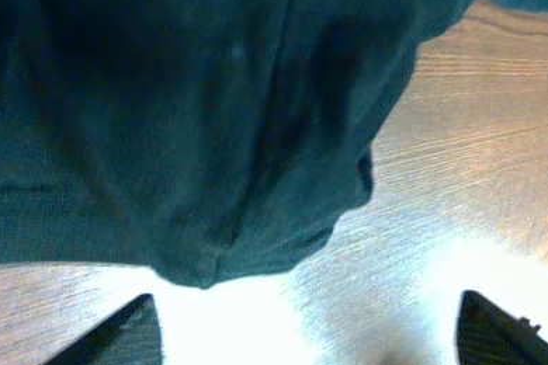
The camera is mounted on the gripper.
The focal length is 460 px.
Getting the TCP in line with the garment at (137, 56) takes 1 inch to the left and 2 inches up.
